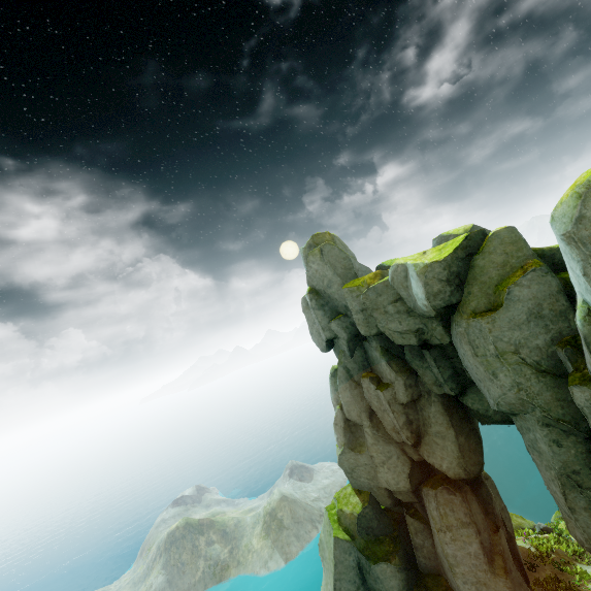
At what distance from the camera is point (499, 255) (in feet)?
32.3

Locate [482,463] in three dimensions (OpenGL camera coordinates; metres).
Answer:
(7.94, -7.12, -13.92)

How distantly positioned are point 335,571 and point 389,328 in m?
12.6

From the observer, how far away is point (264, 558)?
43406mm

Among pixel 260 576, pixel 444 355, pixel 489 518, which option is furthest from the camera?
pixel 260 576

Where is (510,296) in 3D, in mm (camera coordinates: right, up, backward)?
(5966, -30, -9000)

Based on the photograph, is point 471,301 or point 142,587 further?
point 142,587

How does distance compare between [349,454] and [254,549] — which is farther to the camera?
[254,549]

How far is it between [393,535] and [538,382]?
13377 millimetres

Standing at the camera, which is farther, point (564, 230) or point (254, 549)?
point (254, 549)

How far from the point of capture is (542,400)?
8249 millimetres

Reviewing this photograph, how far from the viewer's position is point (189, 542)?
46.8m

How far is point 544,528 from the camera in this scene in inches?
754

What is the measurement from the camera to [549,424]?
8.33 meters

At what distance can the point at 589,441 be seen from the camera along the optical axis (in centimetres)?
802

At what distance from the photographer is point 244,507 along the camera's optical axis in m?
60.4

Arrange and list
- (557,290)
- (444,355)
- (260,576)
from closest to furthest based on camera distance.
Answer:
(557,290) < (444,355) < (260,576)

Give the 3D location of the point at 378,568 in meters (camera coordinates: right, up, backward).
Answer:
(3.92, -12.85, -15.69)

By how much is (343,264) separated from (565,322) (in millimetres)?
9620

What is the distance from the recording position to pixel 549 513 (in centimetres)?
4029

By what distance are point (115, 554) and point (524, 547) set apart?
9406cm

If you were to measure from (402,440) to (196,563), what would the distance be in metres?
45.2

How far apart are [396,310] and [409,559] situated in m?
13.2
